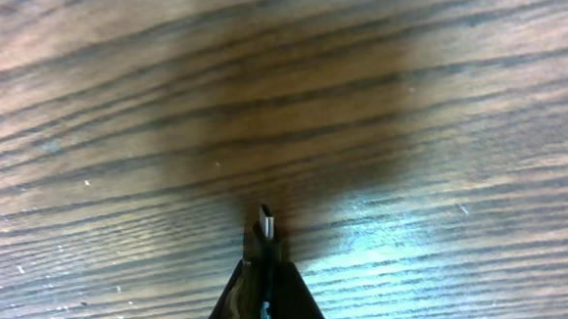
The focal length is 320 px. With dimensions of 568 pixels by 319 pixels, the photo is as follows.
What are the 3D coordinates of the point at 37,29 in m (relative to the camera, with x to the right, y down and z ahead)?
(-0.062, -0.033, 0.078)

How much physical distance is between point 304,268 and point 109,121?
7.1 centimetres

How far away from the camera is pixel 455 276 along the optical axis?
9.6 centimetres

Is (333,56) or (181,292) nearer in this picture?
(333,56)

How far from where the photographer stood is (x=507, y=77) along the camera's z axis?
75mm

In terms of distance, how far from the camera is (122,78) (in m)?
0.08

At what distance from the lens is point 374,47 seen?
0.07 meters

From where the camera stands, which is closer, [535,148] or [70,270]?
[535,148]

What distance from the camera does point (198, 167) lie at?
8.9cm

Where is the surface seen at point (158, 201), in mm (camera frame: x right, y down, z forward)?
(-38, 12, 94)

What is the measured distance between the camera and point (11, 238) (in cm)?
10.3

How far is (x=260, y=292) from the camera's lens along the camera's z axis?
7.3 cm

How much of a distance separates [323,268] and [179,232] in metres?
0.05

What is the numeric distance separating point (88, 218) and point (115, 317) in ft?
0.14

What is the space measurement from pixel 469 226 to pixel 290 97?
6.2 centimetres

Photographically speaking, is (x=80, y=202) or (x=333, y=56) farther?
(x=80, y=202)

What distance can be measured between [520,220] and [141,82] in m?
0.11

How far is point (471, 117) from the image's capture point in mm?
79

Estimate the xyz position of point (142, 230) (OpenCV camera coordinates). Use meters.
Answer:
(-0.044, 0.022, 0.098)

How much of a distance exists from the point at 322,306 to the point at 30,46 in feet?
0.37

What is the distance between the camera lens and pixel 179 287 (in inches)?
4.16
